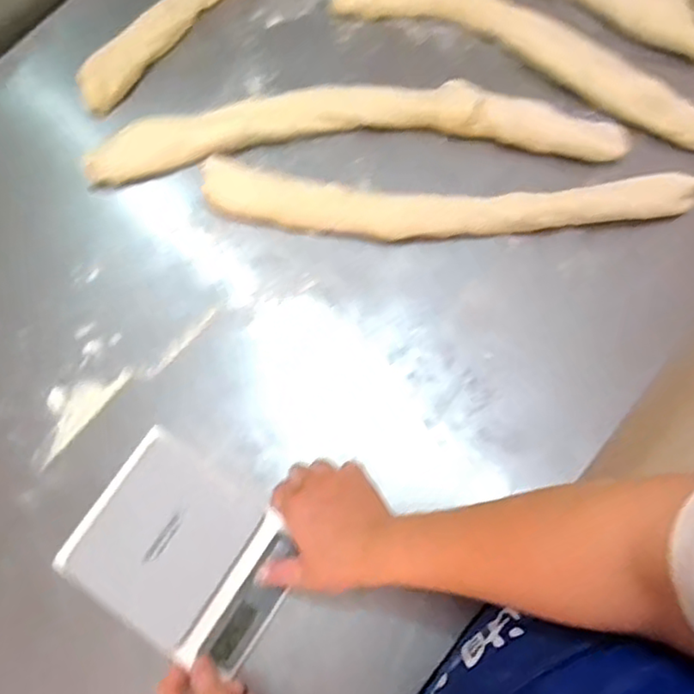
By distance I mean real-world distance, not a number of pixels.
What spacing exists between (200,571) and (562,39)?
0.654m

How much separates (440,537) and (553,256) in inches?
13.35

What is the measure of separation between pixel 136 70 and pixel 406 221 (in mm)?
357

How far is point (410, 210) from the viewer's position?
65.1 centimetres

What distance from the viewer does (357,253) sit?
658 millimetres

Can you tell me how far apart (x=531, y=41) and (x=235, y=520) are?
591mm

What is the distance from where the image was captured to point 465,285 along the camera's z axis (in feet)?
2.130

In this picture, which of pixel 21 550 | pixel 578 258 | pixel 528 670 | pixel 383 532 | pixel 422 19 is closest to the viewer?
pixel 528 670

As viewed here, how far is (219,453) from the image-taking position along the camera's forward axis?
0.605 metres

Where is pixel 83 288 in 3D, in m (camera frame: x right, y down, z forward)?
(-0.272, -0.061, 0.664)

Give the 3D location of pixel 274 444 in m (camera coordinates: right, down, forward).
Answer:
(-0.069, 0.093, 0.614)

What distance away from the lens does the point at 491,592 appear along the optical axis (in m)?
0.422

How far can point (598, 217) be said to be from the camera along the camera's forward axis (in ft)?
2.131

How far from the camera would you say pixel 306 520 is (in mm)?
519

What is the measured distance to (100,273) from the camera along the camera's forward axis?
669mm

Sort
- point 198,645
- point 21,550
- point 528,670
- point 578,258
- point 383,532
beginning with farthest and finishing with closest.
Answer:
point 578,258 > point 21,550 > point 198,645 > point 383,532 > point 528,670

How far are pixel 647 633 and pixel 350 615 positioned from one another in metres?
0.283

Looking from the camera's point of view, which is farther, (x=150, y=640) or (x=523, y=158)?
(x=523, y=158)

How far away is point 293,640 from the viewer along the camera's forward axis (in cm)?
56.6

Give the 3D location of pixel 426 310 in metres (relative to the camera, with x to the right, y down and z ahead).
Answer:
(0.079, -0.036, 0.639)

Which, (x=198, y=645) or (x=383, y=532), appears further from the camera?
(x=198, y=645)

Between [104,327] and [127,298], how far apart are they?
3.8 cm
